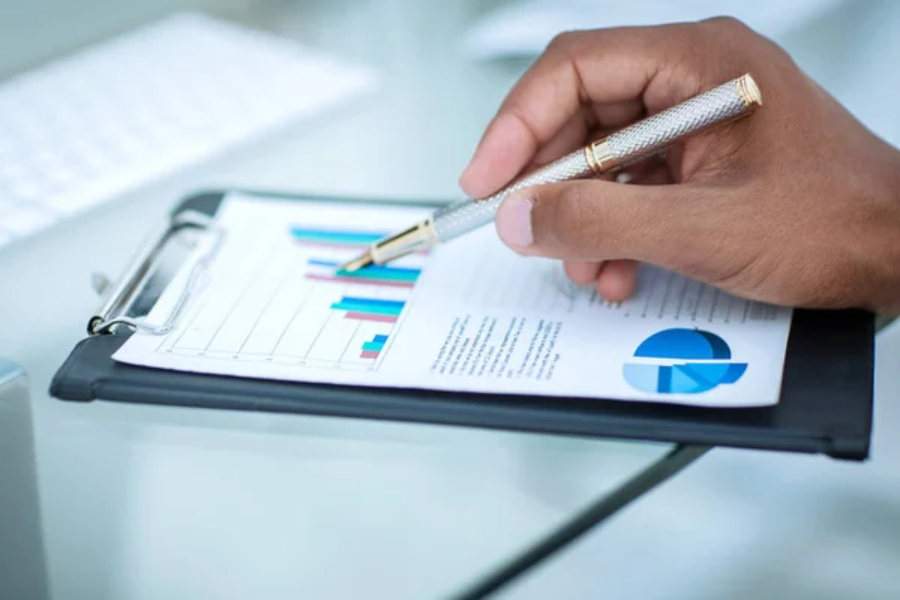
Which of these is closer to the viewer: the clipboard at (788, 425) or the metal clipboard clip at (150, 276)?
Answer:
That's the clipboard.
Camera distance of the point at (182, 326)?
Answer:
The depth is 0.622 metres.
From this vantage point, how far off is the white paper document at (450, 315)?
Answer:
It's 0.630 metres away.
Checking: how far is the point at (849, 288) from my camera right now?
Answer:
Its depth is about 0.622 metres.
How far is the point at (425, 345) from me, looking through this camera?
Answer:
That's 0.608 metres.
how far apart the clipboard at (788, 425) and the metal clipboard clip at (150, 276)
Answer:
Somewhere around 0.252 metres.
